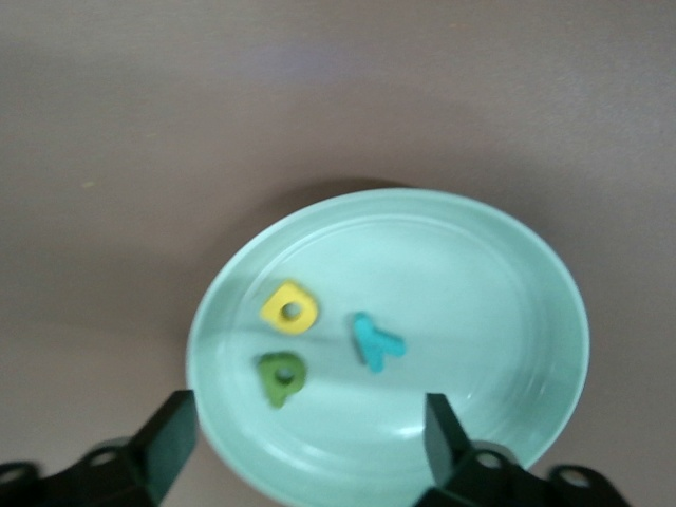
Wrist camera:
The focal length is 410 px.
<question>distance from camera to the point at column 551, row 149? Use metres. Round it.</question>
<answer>0.19</answer>
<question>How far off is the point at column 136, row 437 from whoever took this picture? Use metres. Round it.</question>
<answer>0.12</answer>
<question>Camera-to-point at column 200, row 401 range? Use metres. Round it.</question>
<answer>0.21</answer>
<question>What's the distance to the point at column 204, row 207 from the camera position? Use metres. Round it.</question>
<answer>0.20</answer>
